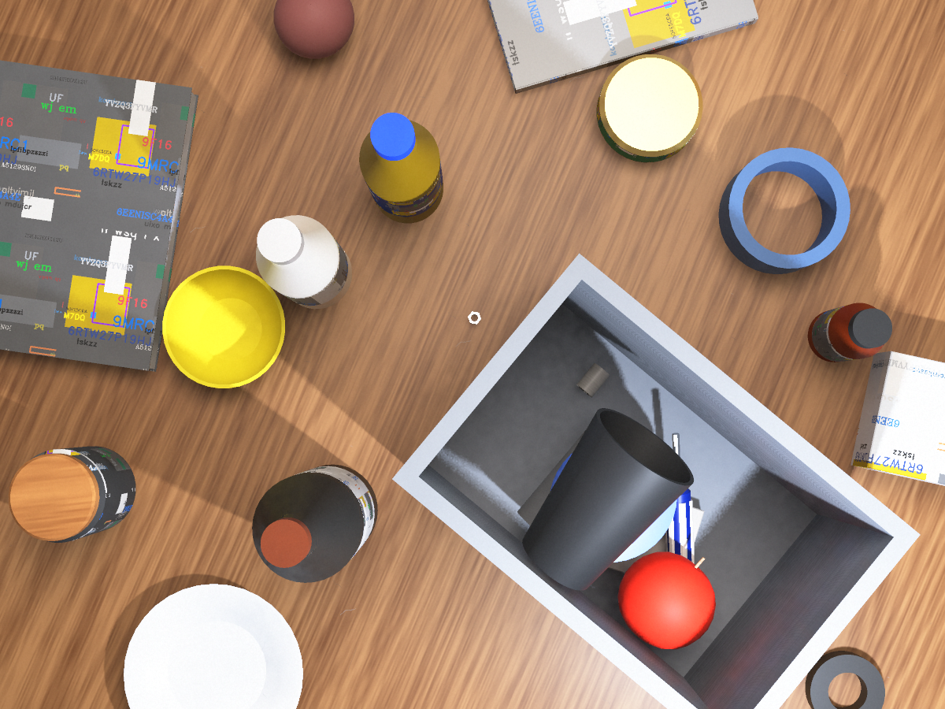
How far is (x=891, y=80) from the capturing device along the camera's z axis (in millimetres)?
1202

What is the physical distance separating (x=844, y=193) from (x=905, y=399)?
0.564ft

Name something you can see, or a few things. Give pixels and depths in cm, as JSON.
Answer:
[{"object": "jar", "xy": [72, 493], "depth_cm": 106.5}, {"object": "bottle", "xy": [402, 168], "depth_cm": 101.5}]

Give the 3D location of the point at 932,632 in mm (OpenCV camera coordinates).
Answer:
(382, 231, 1183)

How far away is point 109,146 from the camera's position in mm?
1171

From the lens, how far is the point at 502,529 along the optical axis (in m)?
1.14

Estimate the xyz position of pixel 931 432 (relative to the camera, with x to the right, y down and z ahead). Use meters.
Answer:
(0.367, 0.063, 1.139)

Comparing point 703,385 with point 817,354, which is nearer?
point 703,385

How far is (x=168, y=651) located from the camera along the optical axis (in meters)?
1.18

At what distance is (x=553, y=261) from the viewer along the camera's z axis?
1.20 m

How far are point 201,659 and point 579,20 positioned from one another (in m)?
0.61

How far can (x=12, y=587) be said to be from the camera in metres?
1.19

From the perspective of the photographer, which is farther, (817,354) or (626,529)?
(817,354)

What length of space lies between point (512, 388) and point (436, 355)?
6.9 centimetres

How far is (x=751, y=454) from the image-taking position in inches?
45.35

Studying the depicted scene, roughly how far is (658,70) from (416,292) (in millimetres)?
270

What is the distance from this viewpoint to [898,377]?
1141mm

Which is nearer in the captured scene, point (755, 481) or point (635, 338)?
point (635, 338)
